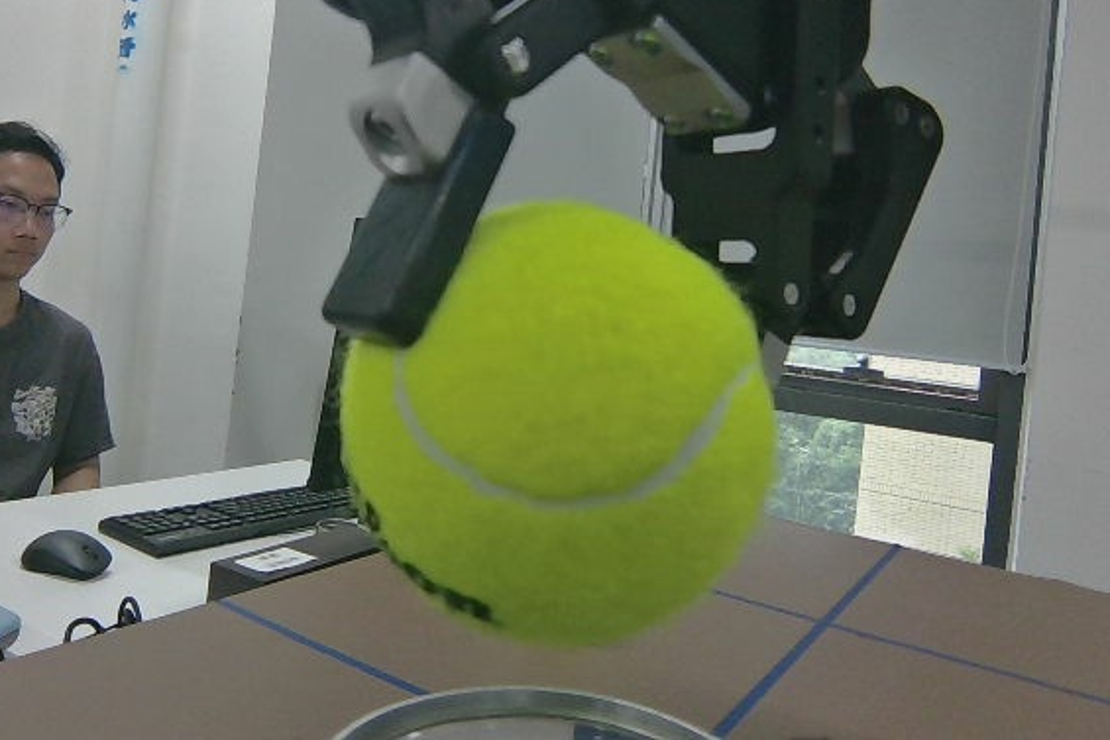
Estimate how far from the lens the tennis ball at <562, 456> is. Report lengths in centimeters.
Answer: 13cm or so.
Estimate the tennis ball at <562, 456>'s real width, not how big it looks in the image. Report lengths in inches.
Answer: Around 3in, I'd say.
